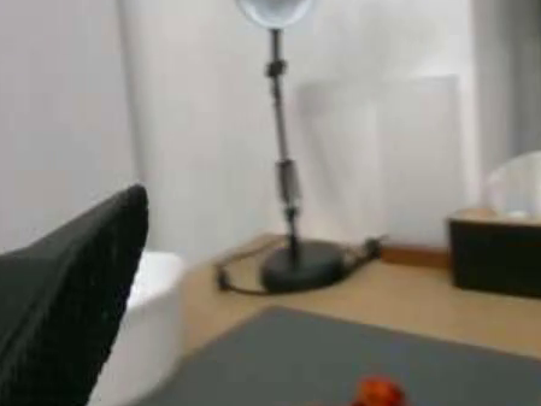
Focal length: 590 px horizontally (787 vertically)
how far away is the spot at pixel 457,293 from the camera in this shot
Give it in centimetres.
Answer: 82.2
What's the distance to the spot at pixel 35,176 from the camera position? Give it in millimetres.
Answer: 1348
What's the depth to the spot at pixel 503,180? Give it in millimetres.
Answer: 788
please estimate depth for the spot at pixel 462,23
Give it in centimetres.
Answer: 87.2
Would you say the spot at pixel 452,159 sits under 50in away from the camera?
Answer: yes
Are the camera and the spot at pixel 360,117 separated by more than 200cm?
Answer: no
